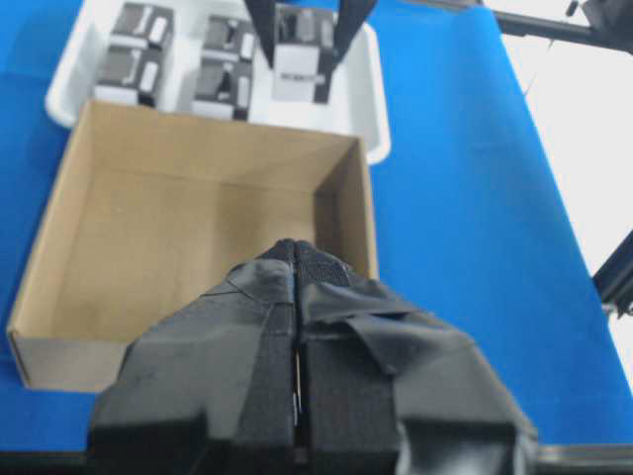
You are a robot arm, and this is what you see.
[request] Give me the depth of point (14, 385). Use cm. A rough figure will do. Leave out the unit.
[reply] 41
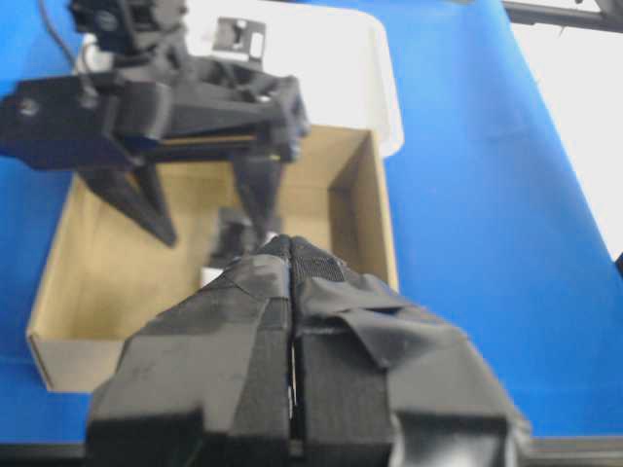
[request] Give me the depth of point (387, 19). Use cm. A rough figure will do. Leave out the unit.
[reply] 75
